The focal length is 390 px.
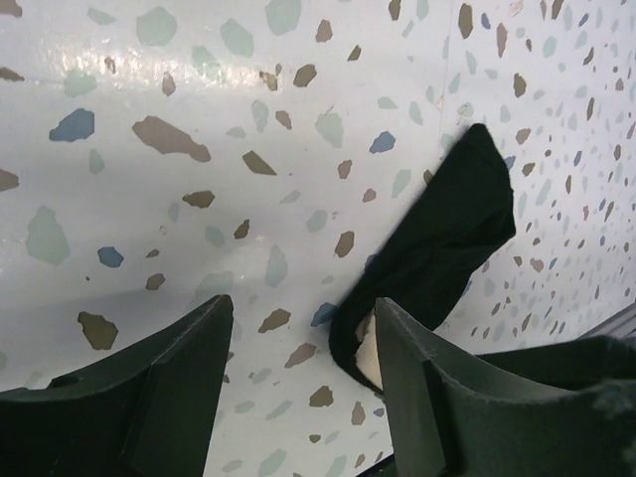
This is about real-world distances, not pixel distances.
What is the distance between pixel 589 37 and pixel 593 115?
7.3 cm

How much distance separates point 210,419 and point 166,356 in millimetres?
43

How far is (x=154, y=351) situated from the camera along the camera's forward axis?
9.0 centimetres

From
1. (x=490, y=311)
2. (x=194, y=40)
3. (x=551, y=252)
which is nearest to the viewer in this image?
(x=194, y=40)

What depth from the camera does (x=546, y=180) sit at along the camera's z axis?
0.34 meters

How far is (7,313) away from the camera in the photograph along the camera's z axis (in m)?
0.14

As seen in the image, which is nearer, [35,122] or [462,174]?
[35,122]

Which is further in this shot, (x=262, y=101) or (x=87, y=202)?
(x=262, y=101)

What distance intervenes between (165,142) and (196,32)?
0.146ft

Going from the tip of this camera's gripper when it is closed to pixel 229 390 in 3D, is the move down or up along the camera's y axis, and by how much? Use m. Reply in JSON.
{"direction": "down", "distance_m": 0.052}

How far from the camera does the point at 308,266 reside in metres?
0.21

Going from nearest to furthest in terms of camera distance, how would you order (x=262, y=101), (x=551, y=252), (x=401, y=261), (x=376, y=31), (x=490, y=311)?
(x=262, y=101) → (x=376, y=31) → (x=401, y=261) → (x=490, y=311) → (x=551, y=252)

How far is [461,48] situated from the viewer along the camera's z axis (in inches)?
9.39

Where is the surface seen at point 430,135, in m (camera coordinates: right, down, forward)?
(0.066, -0.066, 0.241)

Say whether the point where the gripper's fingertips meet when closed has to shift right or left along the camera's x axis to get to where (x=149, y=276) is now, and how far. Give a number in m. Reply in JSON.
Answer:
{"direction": "left", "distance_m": 0.065}

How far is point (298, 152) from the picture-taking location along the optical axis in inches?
7.43

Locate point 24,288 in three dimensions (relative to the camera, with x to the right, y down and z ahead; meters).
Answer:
(-0.107, 0.017, 0.137)

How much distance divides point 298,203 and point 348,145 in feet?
0.14

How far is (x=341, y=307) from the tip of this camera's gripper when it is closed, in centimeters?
8.4

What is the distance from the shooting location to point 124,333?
0.16 m

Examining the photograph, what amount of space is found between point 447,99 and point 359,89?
0.07 metres

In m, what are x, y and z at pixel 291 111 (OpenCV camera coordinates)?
(-0.015, -0.061, 0.181)

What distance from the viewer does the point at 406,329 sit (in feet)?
0.35

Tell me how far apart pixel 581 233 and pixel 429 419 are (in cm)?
42.6

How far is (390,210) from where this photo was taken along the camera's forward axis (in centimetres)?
23.5

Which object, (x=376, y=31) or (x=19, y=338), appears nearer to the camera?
(x=19, y=338)

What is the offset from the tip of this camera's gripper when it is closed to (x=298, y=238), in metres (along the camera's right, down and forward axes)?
(-0.005, -0.026, 0.053)
